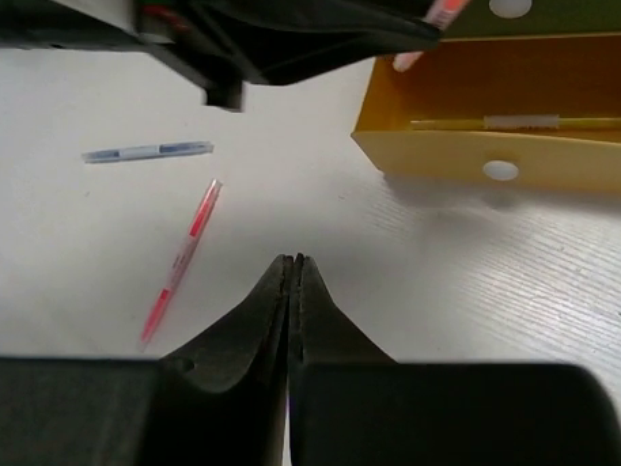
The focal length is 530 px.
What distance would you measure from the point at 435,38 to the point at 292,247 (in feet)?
0.74

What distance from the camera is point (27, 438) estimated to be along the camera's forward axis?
0.104 ft

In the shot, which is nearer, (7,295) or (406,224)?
(406,224)

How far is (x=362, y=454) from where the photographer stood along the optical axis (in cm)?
3.1

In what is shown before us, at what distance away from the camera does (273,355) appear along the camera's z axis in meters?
0.08

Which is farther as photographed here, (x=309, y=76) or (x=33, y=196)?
(x=33, y=196)

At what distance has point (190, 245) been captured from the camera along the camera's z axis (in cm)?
45.1

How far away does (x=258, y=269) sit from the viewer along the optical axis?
420 millimetres

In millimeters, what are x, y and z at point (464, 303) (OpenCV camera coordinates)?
(101, 46, 350)

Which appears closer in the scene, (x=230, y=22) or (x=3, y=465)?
(x=3, y=465)

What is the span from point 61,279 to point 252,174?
0.21 meters

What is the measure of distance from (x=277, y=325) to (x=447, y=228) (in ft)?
0.95

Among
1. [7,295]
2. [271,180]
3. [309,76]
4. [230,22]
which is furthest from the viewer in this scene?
[7,295]

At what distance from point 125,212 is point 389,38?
0.35m

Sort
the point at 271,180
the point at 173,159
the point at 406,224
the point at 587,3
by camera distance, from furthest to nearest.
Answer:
the point at 173,159 → the point at 271,180 → the point at 406,224 → the point at 587,3

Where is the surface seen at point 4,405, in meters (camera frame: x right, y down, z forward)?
(-0.019, 0.010, 0.033)

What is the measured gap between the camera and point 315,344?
0.09 metres

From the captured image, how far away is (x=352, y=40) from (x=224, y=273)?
252 mm

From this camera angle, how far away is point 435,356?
1.140ft

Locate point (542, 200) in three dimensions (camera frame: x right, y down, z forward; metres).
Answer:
(0.154, -0.022, 0.349)

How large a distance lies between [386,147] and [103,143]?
0.32 metres

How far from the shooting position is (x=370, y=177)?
0.41 meters

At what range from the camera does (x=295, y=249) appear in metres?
0.41
